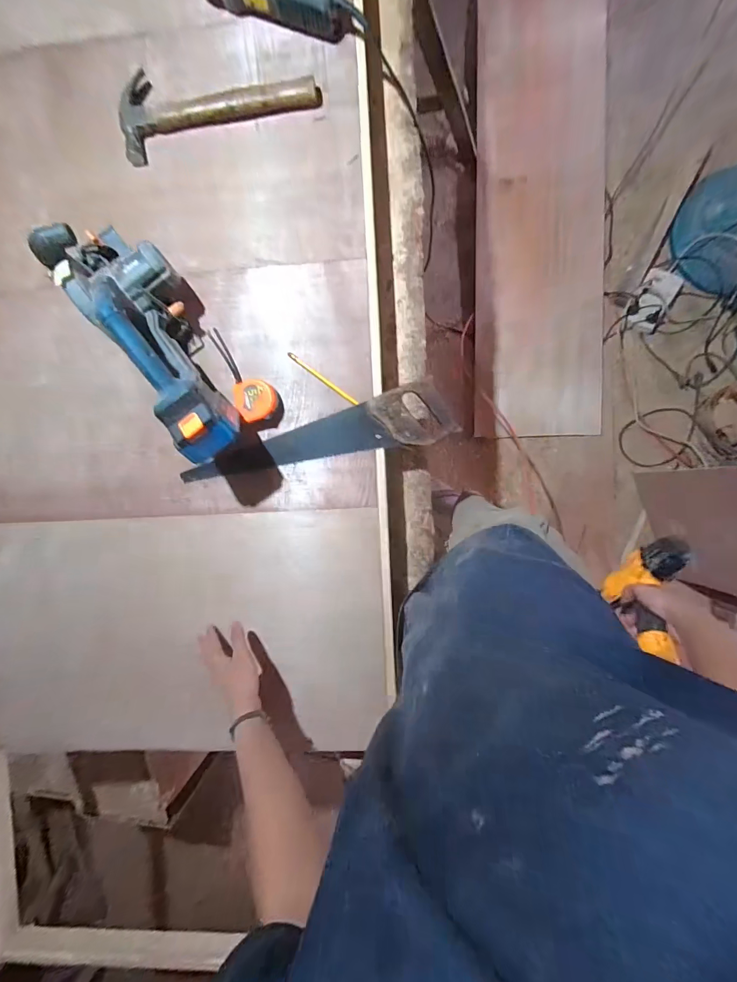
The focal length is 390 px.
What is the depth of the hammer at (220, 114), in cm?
65.1
